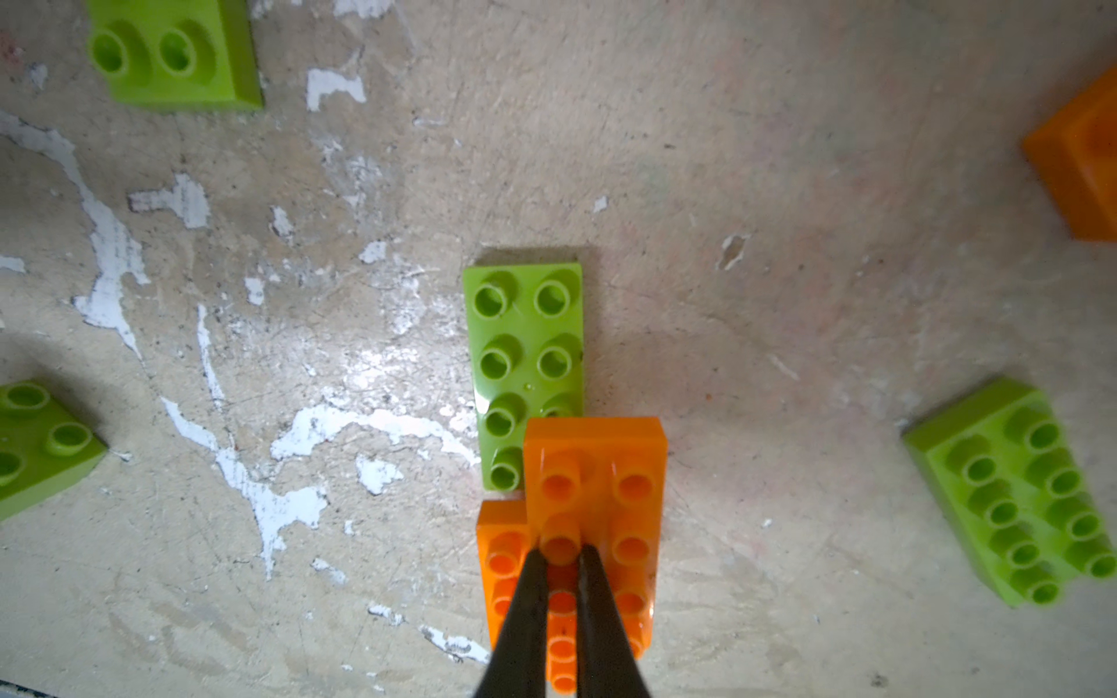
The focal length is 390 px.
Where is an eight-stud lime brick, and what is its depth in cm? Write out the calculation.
Location: (521, 301)
Opposite edges: (473, 379), (582, 375)
Span in pixels = √((582 − 473)² + (379 − 375)²) = 109 px
Physical span ≈ 3.0 cm
Distance = focal length × physical span ÷ span in pixels = 390 × 3.0 ÷ 109 = 10.7 cm
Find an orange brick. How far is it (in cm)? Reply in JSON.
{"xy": [595, 463], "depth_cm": 8.7}
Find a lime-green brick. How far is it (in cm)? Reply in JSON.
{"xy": [991, 452], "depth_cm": 10.7}
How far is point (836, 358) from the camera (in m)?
0.114
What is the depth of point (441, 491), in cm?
13.3
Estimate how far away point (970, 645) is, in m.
0.140
